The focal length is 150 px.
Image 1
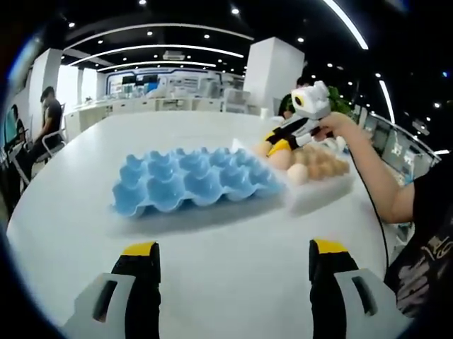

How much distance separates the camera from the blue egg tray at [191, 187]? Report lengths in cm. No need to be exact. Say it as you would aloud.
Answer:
Eighteen centimetres
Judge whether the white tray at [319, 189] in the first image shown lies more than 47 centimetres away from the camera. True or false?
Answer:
False
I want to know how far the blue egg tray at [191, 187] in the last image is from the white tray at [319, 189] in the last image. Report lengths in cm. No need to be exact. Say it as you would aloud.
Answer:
Twenty centimetres
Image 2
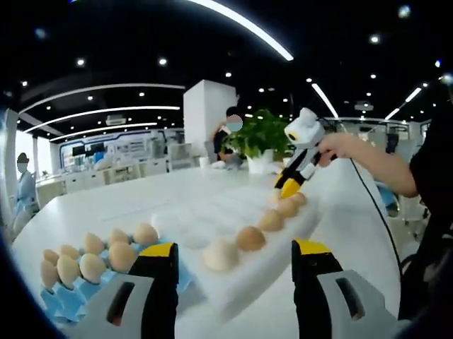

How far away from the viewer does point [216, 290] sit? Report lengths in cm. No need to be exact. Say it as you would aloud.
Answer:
Eleven centimetres
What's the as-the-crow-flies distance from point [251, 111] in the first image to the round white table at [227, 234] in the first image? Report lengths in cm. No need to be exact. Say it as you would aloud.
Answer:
Three hundred thirty-one centimetres
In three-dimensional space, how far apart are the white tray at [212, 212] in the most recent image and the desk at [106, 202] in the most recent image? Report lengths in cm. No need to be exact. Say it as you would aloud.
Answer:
Forty-eight centimetres
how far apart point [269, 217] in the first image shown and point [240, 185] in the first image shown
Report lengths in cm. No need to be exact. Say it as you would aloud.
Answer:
Six centimetres
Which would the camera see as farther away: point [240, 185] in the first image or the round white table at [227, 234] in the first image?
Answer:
Point [240, 185] in the first image
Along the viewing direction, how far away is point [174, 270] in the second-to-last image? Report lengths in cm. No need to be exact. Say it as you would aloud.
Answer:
Eleven centimetres
